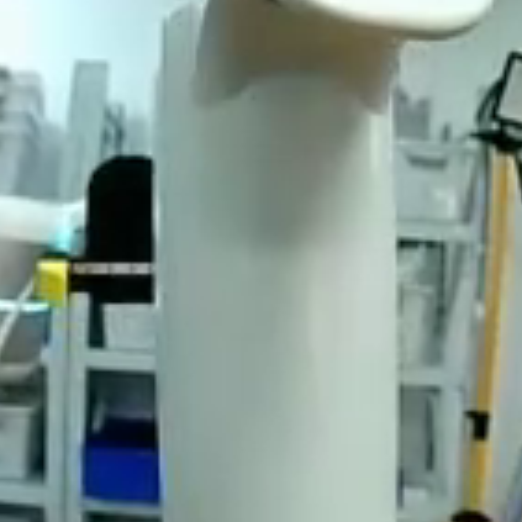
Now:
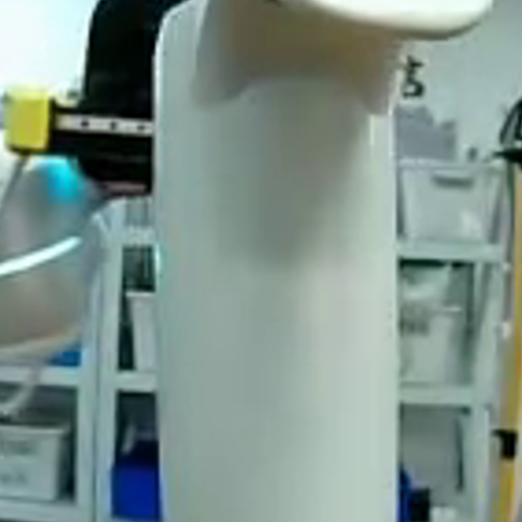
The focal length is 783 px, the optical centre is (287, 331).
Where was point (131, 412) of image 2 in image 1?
[101, 390]
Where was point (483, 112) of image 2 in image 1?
[459, 92]
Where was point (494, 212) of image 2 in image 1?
[468, 193]
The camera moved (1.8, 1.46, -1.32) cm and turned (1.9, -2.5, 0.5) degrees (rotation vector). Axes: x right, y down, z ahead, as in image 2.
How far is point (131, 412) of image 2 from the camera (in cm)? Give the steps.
In image 1: (101, 390)
Lens distortion: small
Corrected for the turn = (101, 390) rotated by (-1.9, 2.5, -0.5) degrees = (137, 417)
Disparity in x = 137 - 131 = 6 px, too small to triangulate
Estimated depth ≈ 270.9 cm
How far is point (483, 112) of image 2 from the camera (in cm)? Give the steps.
In image 1: (459, 92)
Lens distortion: too large to triangulate
Estimated depth ≈ 277.1 cm
